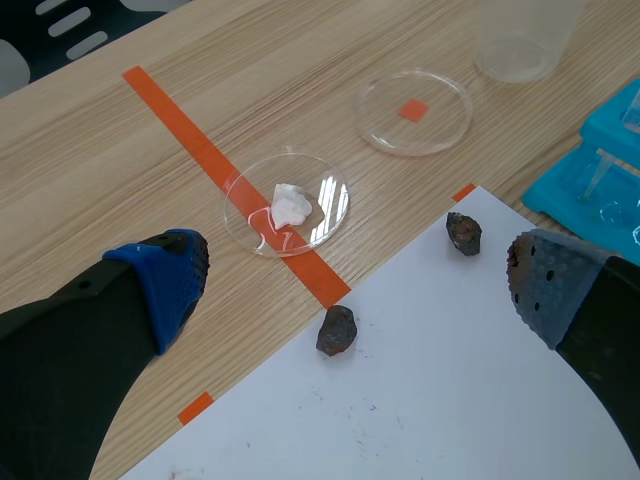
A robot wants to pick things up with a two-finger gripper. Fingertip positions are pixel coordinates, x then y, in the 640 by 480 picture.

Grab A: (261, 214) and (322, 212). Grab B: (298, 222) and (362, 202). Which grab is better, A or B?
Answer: A

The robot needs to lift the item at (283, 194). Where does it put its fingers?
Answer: [[259, 212], [325, 207]]

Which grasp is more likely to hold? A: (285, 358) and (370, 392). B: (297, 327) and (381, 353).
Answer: B

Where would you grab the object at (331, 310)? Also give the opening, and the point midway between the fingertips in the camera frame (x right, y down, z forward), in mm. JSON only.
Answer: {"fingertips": [[308, 323], [373, 346]], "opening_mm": 40, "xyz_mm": [10, 50, 225]}

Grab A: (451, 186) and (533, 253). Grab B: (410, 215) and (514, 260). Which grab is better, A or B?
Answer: B

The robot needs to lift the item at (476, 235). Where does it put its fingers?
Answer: [[439, 265], [478, 215]]

